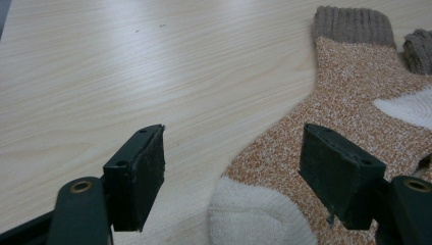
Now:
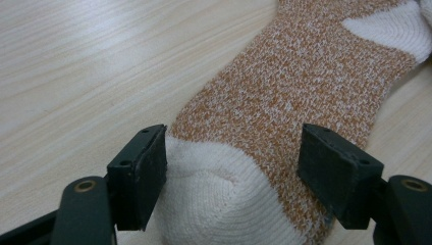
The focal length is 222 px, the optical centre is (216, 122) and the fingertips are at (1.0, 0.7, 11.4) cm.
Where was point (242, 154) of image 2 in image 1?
[288, 200]
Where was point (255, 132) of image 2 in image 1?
[297, 183]
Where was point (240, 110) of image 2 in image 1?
[285, 164]
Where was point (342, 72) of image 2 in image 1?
[373, 143]
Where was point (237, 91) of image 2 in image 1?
[283, 148]
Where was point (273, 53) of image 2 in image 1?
[314, 120]
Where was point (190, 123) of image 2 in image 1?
[243, 168]
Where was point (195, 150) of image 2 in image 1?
[248, 191]
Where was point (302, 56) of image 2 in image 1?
[338, 126]
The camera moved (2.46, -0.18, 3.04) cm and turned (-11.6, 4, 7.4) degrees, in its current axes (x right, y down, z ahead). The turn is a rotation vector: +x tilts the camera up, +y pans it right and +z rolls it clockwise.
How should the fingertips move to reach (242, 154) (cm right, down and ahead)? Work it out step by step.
In image 1: (288, 200)
Lens distortion: small
Corrected for the turn = (288, 200) rotated by (11.6, -4, -7.4) degrees = (274, 143)
Parallax in x = 274 - 242 = 32 px
Pixels from centre = 274 - 216 = 58 px
Depth = (focal length * move right - pixels from centre * move ahead) / parallax = (222 * 2.46 - 58 * 3.04) / 32 = (546.12 - 176.32) / 32 = 369.8 / 32 = 11.6 cm
Right of the camera = (x - centre x) * depth / focal length = (242 - 216) * 11.6 / 222 = 1.4 cm
Down from the camera = (y - centre y) * depth / focal length = (154 - 122) * 11.6 / 222 = 1.7 cm
From the fingertips = (right, down, depth) - fingertips = (1.4, 1.7, 11.6) - (1.0, 0.7, 11.4) = (0.4, 1.0, 0.2) cm
If I closed now, would that point be between the fingertips? yes
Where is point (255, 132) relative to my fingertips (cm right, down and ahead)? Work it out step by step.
In image 1: (297, 183)
Lens distortion: small
Corrected for the turn = (297, 183) rotated by (11.6, -4, -7.4) degrees = (282, 127)
Parallax in x = 282 - 255 = 27 px
Pixels from centre = 282 - 216 = 66 px
Depth = (focal length * move right - pixels from centre * move ahead) / parallax = (222 * 2.46 - 66 * 3.04) / 27 = (546.12 - 200.64) / 27 = 345.48 / 27 = 12.8 cm
Right of the camera = (x - centre x) * depth / focal length = (255 - 216) * 12.8 / 222 = 2.2 cm
Down from the camera = (y - centre y) * depth / focal length = (132 - 122) * 12.8 / 222 = 0.6 cm
From the fingertips = (right, down, depth) - fingertips = (2.2, 0.6, 12.8) - (1.0, 0.7, 11.4) = (1.2, -0.1, 1.4) cm
If I closed now, would that point be between the fingertips? maybe
